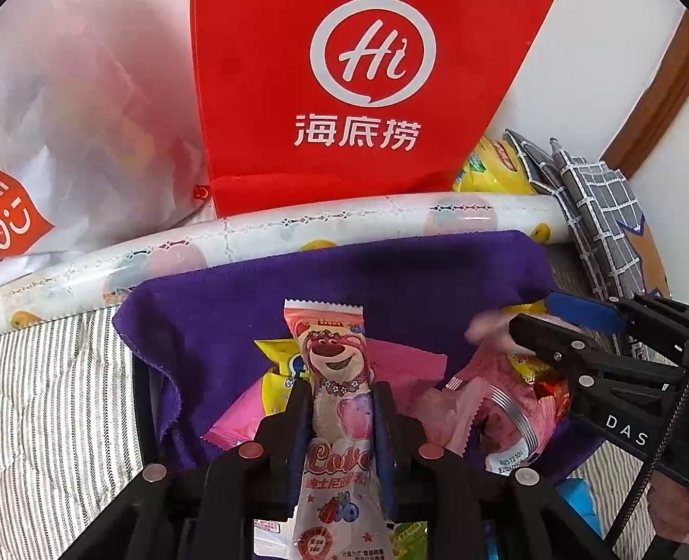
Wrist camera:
The camera is separated from the point at 436,394 by 0.154 m.
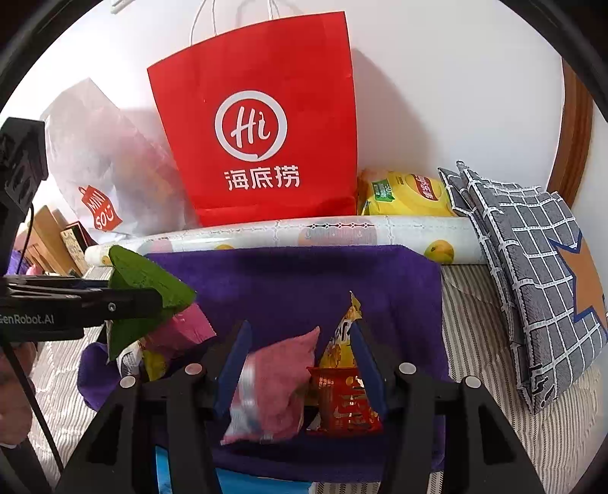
The camera is separated from the point at 469,141 by 0.269 m.
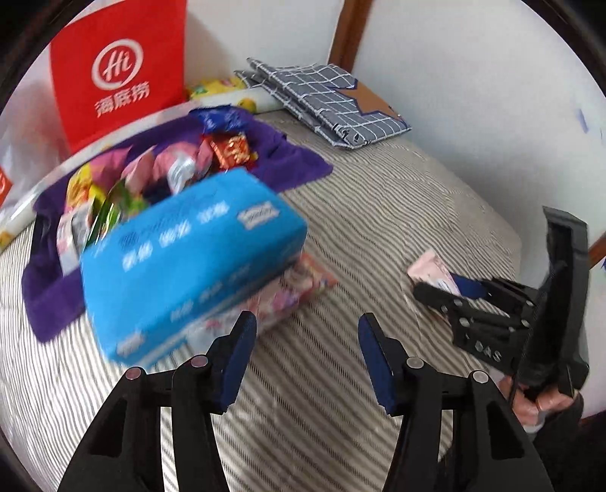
The camera is separated from the point at 209,288 by 0.121 m.
